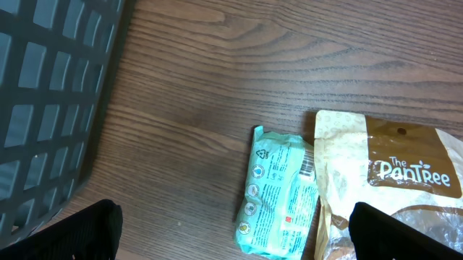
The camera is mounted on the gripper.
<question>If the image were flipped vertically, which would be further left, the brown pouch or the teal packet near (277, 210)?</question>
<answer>the teal packet</answer>
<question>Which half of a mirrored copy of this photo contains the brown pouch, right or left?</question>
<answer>left</answer>
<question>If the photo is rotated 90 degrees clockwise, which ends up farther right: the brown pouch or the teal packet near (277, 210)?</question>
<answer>the brown pouch</answer>
